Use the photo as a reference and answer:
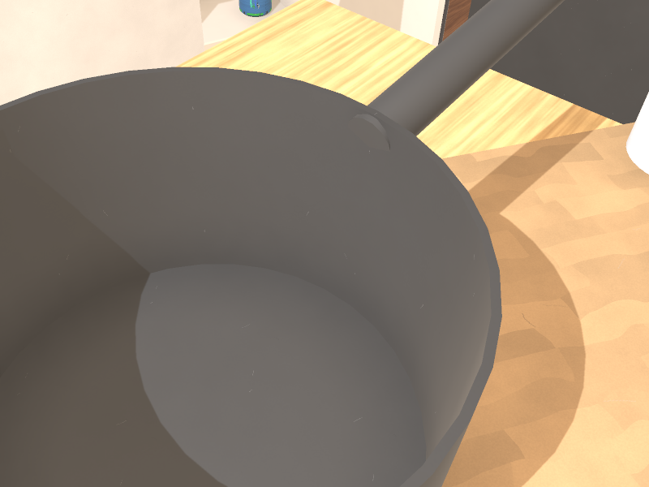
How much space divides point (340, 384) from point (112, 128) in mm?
146

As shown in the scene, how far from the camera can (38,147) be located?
26.3 centimetres

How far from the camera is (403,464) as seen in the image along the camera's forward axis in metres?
0.273

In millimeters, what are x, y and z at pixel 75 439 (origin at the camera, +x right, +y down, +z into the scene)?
(-102, 80, 276)

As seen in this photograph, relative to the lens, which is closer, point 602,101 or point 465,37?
point 465,37

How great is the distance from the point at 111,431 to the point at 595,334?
228 mm

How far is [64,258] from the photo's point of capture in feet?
0.993

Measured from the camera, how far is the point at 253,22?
1.533 metres

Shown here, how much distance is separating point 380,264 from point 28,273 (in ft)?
0.499

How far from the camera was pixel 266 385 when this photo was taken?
0.296 m

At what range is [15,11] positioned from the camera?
530 mm

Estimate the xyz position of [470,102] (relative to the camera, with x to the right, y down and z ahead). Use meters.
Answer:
(0.099, -0.096, 0.459)

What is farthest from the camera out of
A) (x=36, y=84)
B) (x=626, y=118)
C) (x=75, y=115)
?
(x=626, y=118)

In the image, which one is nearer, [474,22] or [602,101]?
[474,22]

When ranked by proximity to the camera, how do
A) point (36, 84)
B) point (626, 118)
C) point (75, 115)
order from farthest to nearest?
1. point (626, 118)
2. point (36, 84)
3. point (75, 115)

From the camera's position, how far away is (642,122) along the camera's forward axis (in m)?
0.407

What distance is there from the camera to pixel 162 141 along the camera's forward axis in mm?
288

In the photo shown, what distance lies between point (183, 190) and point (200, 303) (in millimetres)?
57

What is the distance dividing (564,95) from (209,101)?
66.5 cm

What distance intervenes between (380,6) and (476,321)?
1.154 m

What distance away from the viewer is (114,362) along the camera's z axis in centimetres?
30.2

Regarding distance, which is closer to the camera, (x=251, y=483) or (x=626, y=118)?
(x=251, y=483)

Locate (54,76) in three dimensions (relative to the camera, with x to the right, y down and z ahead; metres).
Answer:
(-0.235, -0.145, 0.586)
